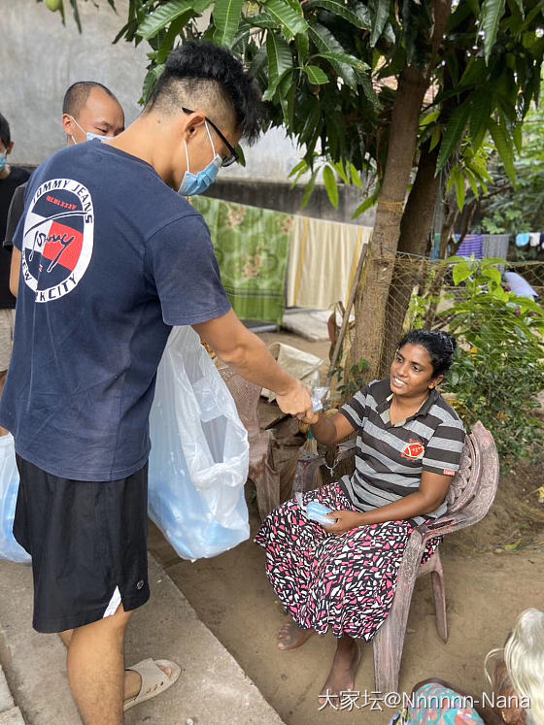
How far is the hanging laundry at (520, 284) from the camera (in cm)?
445.1
